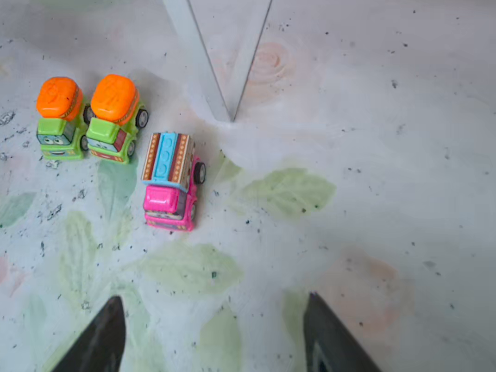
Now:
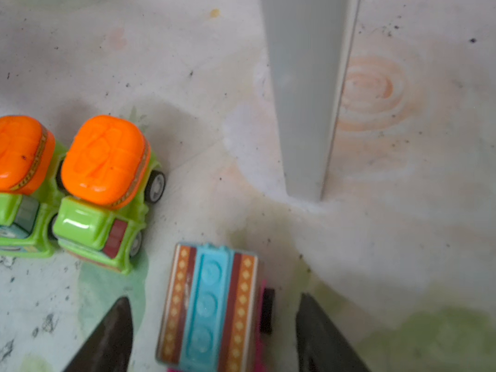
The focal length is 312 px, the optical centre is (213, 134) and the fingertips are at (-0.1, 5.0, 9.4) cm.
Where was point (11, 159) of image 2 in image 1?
[61, 99]
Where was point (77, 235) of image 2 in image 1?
[99, 137]
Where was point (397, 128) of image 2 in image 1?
[279, 82]
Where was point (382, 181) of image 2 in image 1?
[267, 110]
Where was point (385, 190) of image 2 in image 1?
[267, 115]
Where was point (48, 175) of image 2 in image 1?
[79, 113]
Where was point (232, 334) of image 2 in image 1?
[175, 165]
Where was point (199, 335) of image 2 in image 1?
[160, 168]
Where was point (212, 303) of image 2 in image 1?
[167, 155]
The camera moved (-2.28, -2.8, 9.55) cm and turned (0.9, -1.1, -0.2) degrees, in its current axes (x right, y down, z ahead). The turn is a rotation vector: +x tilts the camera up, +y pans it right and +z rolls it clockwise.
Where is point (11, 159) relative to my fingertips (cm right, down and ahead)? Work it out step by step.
In image 1: (61, 99)
Lens distortion: small
Corrected for the turn = (61, 99) rotated by (-0.9, 1.1, 0.2) degrees = (69, 104)
Shift in x = 69 - 11 = 58 px
Pixels from centre = 69 - 213 = -144 px
Depth = (focal length * move right - pixels from centre * move ahead) / shift = (312 * (-2.28) - (-144) * 9.55) / 58 = (-711.36 - (-1375.2)) / 58 = 663.84 / 58 = 11.4 cm
Right of the camera = (x - centre x) * depth / focal length = (11 - 213) * 11.4 / 312 = -7.4 cm
Down from the camera = (y - centre y) * depth / focal length = (159 - 134) * 11.4 / 312 = 0.9 cm
From the fingertips = (right, down, depth) - fingertips = (-7.4, 0.9, 11.4) - (-0.1, 5.0, 9.4) = (-7.3, -4.1, 2.0) cm
Between the fingers? no
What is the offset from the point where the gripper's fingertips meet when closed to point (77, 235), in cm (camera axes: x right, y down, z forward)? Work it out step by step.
In image 1: (99, 137)
Lens distortion: small
Corrected for the turn = (99, 137) rotated by (-0.9, 1.1, 0.2) degrees = (106, 141)
Shift in y = 141 - 235 = -94 px
Pixels from centre = 141 - 134 = 7 px
Depth = (focal length * move down - pixels from centre * move ahead) / shift = (312 * (-2.8) - 7 * 9.55) / (-94) = (-873.6 - 66.85) / (-94) = -940.45 / (-94) = 10.0 cm
Right of the camera: about -4.4 cm
Down from the camera: about 3.0 cm
From the fingertips = (right, down, depth) - fingertips = (-4.4, 3.0, 10.0) - (-0.1, 5.0, 9.4) = (-4.3, -2.0, 0.6) cm
Between the fingers? maybe
